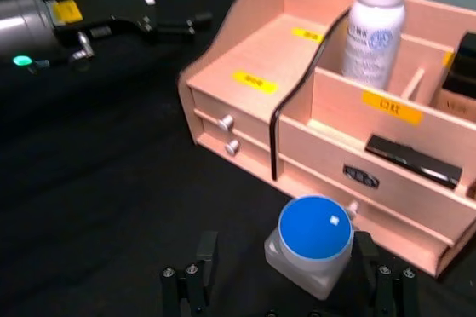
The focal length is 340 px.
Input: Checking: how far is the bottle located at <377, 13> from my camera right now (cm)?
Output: about 25.0 cm
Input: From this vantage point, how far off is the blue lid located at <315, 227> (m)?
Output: about 0.246 m
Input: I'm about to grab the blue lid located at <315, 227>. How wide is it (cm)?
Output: about 5.3 cm
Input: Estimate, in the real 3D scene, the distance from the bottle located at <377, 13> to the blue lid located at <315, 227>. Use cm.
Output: about 16.6 cm
